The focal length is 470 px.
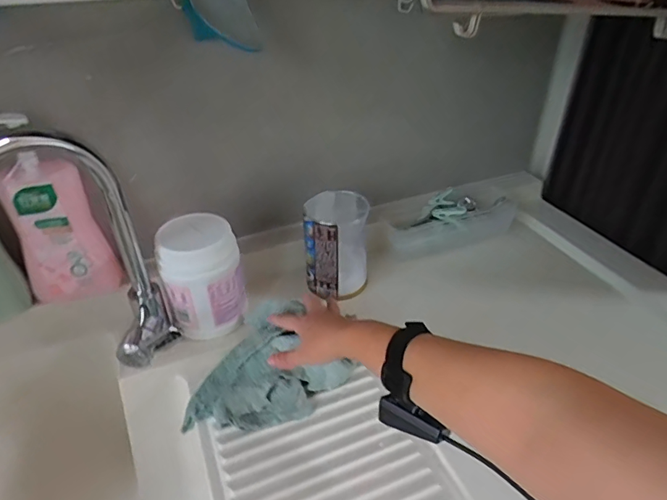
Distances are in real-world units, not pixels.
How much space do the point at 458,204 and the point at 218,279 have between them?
45.2cm

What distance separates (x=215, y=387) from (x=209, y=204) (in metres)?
0.365

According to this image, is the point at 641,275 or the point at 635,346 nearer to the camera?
the point at 635,346

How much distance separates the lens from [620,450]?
27.7 cm

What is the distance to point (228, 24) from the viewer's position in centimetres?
55.3

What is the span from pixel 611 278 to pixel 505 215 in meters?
0.206

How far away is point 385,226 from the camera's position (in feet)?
2.595

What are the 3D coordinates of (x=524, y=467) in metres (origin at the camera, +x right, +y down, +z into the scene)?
(0.133, 0.152, 0.329)

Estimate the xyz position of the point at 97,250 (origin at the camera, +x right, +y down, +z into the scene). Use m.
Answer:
(-0.333, 0.001, 0.664)

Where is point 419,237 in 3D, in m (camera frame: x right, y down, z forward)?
(0.147, -0.022, 0.804)

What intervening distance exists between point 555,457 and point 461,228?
21.50 inches

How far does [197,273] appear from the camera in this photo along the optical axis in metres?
0.599

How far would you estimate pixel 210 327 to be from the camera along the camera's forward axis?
2.160ft

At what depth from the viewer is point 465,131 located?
1.076 meters

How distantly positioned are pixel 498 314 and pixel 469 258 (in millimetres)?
105

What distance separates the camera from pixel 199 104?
2.530 feet

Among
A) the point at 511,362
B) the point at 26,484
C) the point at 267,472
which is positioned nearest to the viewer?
the point at 511,362

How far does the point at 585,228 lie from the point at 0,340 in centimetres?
97.9

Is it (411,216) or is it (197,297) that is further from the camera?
(411,216)

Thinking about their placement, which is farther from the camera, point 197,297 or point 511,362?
point 197,297

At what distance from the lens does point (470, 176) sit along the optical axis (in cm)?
118.2

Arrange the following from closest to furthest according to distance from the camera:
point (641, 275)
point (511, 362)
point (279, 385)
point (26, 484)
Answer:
point (511, 362) → point (279, 385) → point (26, 484) → point (641, 275)

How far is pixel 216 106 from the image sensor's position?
2.518ft
